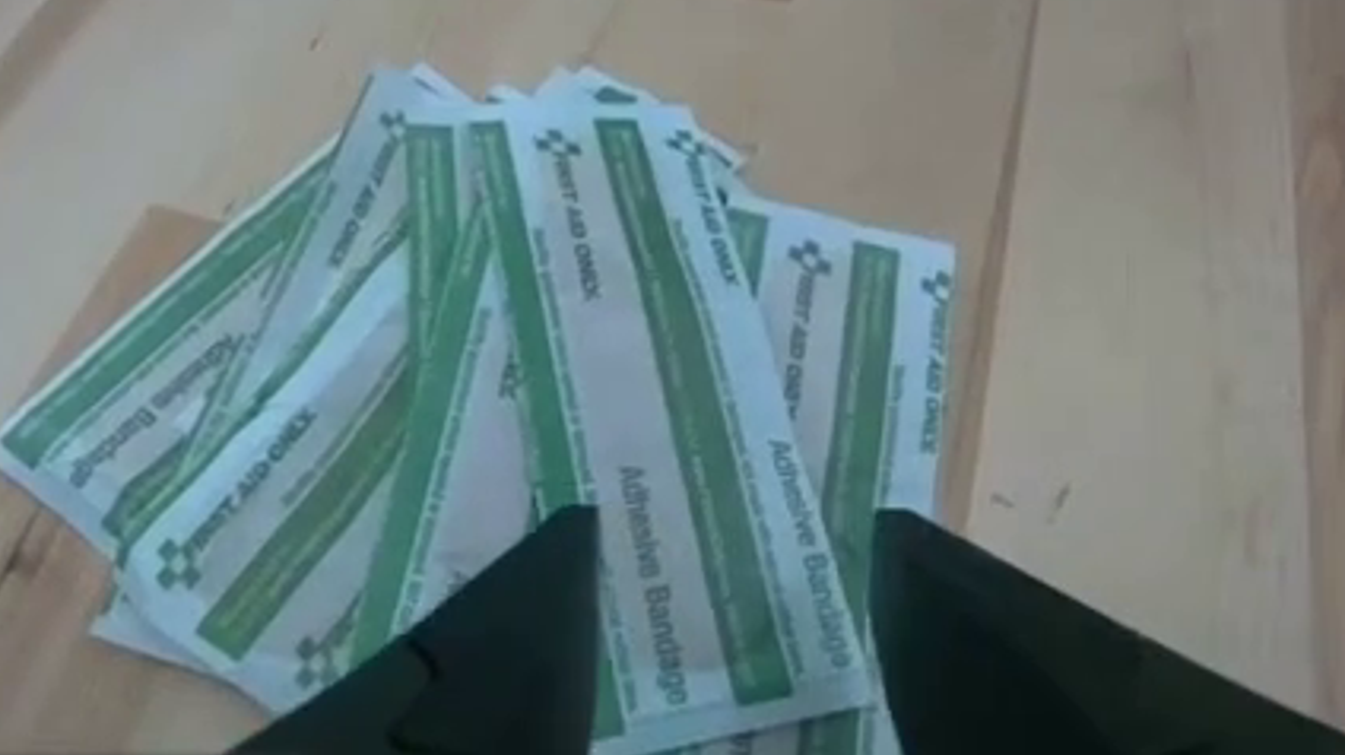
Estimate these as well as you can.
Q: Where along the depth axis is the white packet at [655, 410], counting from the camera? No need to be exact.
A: The photo places the white packet at [655, 410] at a depth of 14 cm.
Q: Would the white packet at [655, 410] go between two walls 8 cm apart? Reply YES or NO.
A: YES
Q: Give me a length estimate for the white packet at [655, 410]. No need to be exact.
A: The overall length of the white packet at [655, 410] works out to 9 cm.
